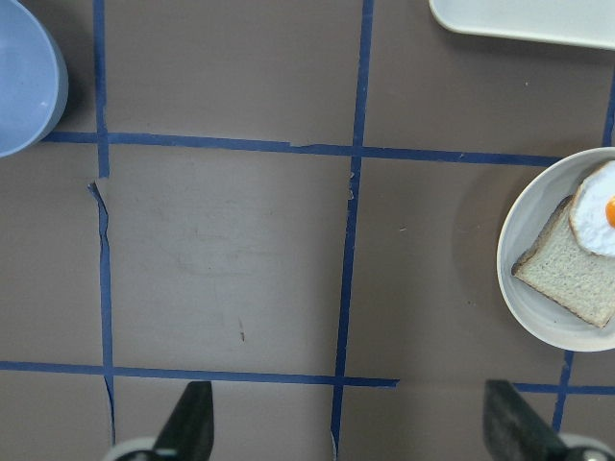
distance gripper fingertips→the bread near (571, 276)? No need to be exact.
Distance from the claw tips to the bread near (571, 276) is estimated at 37 centimeters.

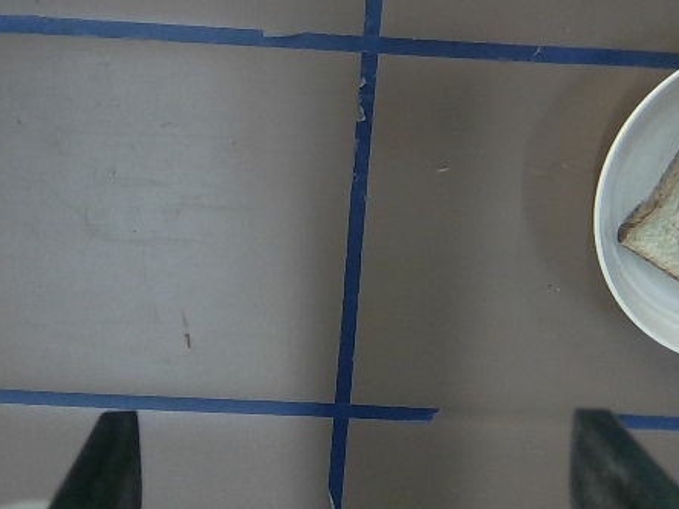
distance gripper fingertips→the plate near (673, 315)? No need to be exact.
Distance from the claw tips to the plate near (673, 315) is estimated at 37 centimeters.

